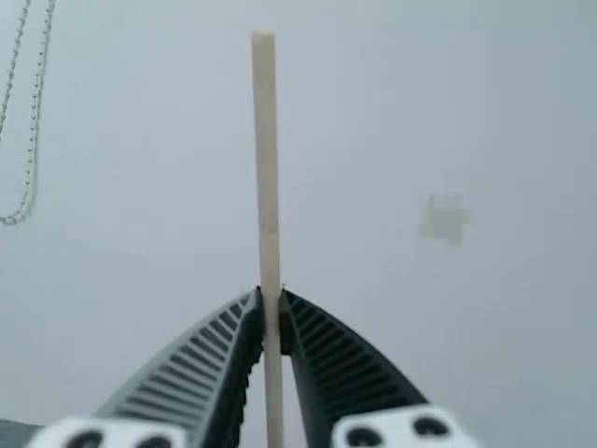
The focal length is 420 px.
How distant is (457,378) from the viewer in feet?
1.578

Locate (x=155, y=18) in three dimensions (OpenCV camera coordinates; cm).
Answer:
(-14.2, -21.3, 44.6)

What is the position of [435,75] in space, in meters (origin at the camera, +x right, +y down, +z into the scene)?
(0.149, -0.151, 0.439)

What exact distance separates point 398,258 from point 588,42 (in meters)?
0.289

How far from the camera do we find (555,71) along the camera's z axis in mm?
432

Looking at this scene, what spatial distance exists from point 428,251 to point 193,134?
0.286 m

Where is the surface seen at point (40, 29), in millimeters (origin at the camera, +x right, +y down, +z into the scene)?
(-269, -207, 457)

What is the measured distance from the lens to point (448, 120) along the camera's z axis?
445 millimetres

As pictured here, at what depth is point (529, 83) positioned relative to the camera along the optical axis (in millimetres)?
435

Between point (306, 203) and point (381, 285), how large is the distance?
124 millimetres

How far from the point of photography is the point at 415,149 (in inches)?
17.73

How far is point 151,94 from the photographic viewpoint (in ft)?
1.499

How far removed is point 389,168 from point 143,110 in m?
0.273

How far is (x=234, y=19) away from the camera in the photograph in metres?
0.442

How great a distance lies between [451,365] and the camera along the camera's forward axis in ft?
1.573

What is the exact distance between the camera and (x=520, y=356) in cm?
47.5

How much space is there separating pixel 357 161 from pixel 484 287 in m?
0.196

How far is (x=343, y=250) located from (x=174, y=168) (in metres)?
0.207
